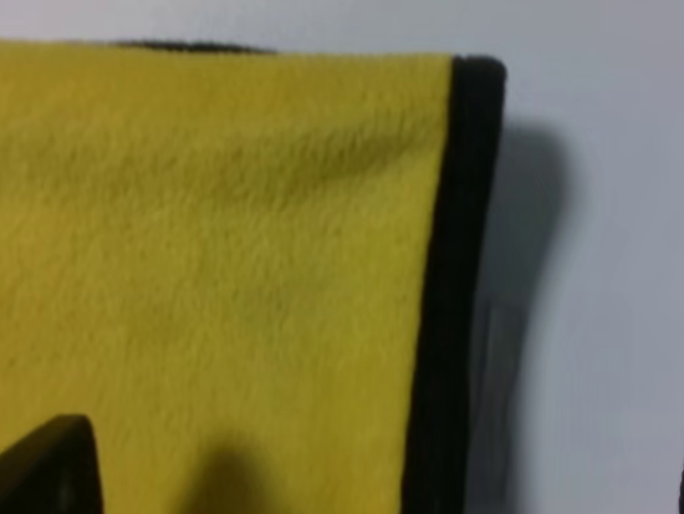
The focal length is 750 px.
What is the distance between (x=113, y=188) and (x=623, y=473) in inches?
4.48

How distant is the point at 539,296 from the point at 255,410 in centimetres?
6.1

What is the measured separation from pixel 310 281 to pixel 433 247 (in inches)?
1.00

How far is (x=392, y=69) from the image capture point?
0.133 metres

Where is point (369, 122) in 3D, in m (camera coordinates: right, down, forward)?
(0.005, -0.023, 0.131)

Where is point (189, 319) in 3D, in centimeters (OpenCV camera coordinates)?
(-3.0, 1.2, 15.0)

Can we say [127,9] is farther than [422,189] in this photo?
Yes

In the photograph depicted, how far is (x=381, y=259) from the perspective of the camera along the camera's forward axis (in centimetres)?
13.9

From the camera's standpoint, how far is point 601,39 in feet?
0.512

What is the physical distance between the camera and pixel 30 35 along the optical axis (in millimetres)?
170

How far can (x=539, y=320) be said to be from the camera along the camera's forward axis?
151 millimetres

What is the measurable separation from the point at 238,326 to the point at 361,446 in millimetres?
34

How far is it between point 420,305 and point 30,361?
0.081 m

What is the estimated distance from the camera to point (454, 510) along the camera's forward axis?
0.433ft

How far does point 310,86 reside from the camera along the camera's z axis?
13.5 centimetres

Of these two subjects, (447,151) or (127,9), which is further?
(127,9)

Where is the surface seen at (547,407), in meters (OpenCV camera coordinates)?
(0.041, 0.030, 0.148)

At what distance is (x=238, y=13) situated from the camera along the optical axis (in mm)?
166

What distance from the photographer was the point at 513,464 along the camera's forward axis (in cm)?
14.8

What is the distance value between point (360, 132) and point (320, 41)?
41 millimetres
